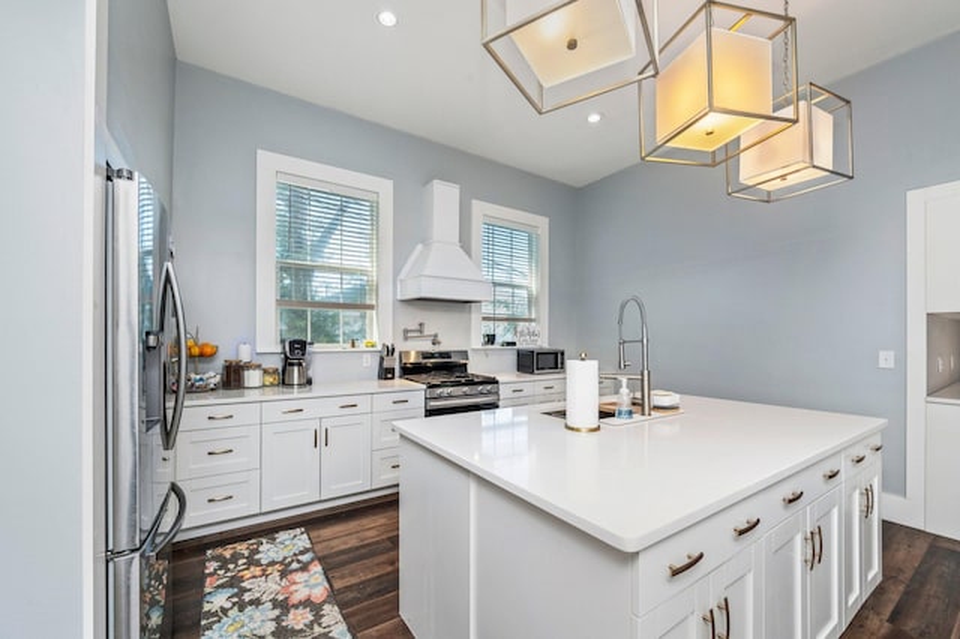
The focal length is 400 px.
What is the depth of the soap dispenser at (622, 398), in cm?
193.2
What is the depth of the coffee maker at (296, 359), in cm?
311.3
